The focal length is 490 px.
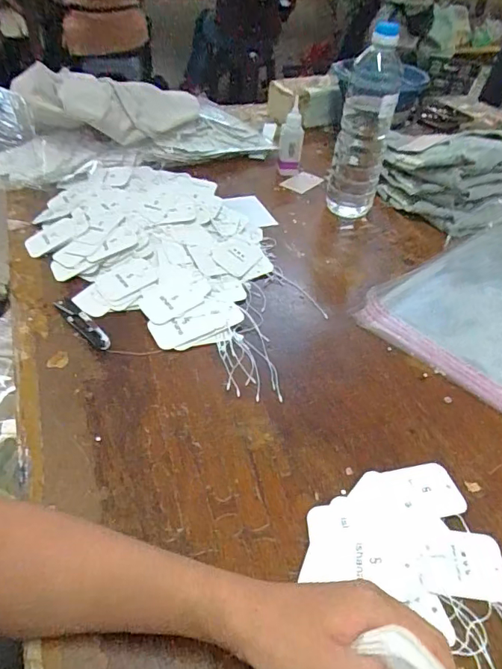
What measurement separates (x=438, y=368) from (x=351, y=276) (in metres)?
0.194

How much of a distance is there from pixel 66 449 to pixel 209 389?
0.480 ft

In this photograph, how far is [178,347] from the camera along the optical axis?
1.794 feet

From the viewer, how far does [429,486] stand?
0.430 meters

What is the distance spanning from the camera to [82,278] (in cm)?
61.3

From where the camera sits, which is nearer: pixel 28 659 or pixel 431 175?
pixel 28 659

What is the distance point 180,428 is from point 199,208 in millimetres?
360

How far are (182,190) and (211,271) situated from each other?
173mm

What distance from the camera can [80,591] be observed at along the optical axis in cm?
30.5

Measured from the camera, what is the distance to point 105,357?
0.525m

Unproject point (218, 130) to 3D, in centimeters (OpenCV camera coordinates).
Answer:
(-6.0, -38.0, 90.1)

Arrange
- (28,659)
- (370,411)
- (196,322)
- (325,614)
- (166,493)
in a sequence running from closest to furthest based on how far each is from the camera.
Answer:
(325,614) < (28,659) < (166,493) < (370,411) < (196,322)

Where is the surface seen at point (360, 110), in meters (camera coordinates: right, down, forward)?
(0.160, -0.327, 0.707)

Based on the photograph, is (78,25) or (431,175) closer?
(431,175)

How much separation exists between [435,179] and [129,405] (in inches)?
23.18

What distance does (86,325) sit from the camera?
21.84 inches

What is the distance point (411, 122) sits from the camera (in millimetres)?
1036

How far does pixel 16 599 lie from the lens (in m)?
0.302

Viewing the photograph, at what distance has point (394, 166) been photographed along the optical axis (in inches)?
32.63

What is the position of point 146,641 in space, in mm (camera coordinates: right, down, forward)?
(-71, 209, 330)

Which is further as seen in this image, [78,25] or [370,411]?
[78,25]

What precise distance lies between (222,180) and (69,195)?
0.894ft

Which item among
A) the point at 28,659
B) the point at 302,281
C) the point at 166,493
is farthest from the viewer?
the point at 302,281
